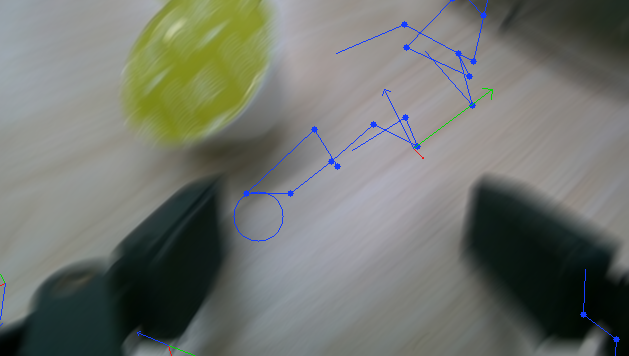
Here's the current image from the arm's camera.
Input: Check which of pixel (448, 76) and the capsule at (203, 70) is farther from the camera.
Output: pixel (448, 76)
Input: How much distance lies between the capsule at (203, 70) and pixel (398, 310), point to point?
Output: about 9 centimeters
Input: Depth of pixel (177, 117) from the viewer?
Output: about 10 centimeters
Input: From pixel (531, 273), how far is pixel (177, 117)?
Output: about 10 centimeters
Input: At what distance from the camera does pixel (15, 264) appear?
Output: about 10 centimeters
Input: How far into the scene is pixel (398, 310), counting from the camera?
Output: about 10 centimeters
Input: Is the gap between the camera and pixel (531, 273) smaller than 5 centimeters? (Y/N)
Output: N
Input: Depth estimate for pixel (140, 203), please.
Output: about 11 centimeters
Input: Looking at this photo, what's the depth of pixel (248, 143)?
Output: about 12 centimeters
